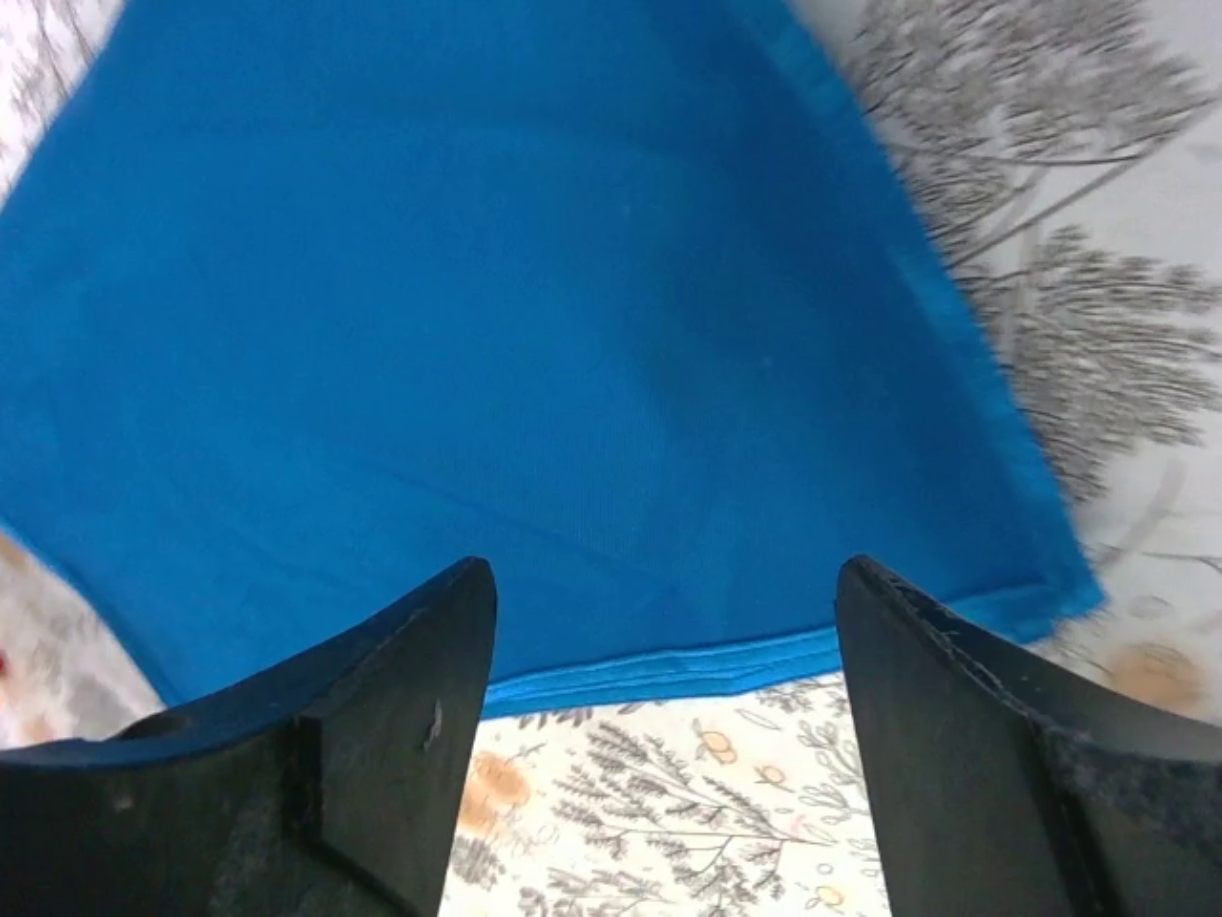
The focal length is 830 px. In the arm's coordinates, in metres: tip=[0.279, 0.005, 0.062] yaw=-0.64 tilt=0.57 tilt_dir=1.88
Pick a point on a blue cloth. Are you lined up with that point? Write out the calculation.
Blue cloth: pixel (455, 277)
Where the gripper would land: (781, 428)
Offset right in the image ≈ -0.092 m
Offset up in the image ≈ 0.024 m
Image right, in the arm's axes = (cos(yaw), sin(yaw)) = (cos(-0.64), sin(-0.64)) = (0.802, -0.597)
Image up, in the arm's axes = (-sin(yaw), cos(yaw)) = (0.597, 0.802)
Move = offset right * image right + offset up * image up = -0.092 * (0.802, -0.597) + 0.024 * (0.597, 0.802) = (-0.059, 0.074) m
Target = tip + move = (0.279, 0.005) + (-0.059, 0.074) = (0.220, 0.079) m
Length of the move = sqrt((-0.059)^2 + 0.074^2) = 0.095 m
Lined up (within 0.02 m)? 0.095 >= 0.02, so no
